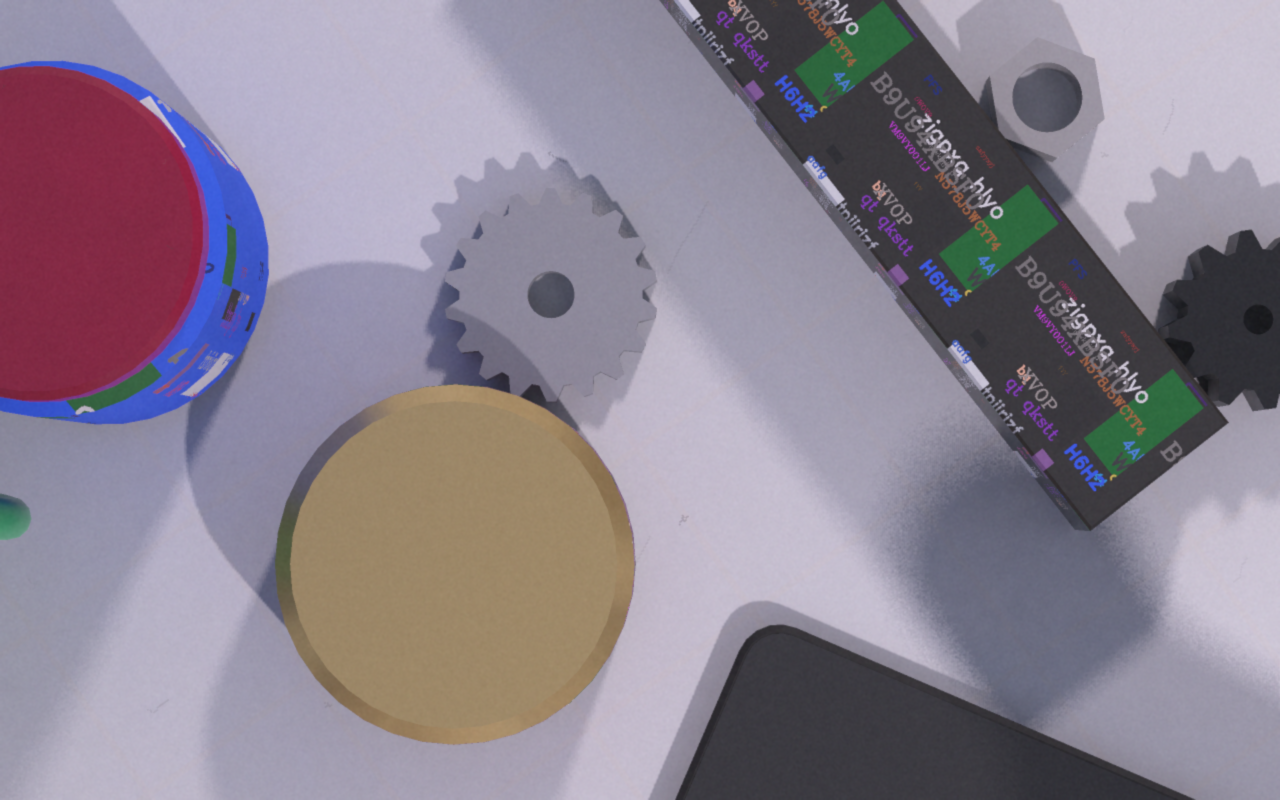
Input: What's the distance to the gear at x=1222, y=323 from the camera position?
Options: 0.94 m | 1.54 m | 0.58 m | 2.51 m
Output: 0.94 m
Input: Checking: how far is the can at x=455, y=564 from my camera right now?
Options: 1.92 m | 8.29 m | 0.93 m | 3.99 m
Output: 0.93 m
Input: Let me know the depth of the nut at x=1058, y=62.
Options: 1.40 m | 0.95 m | 2.07 m
Output: 0.95 m
Input: What's the distance to the surface at x=219, y=176 from the camera position?
Options: 1.89 m | 0.88 m
Output: 0.88 m
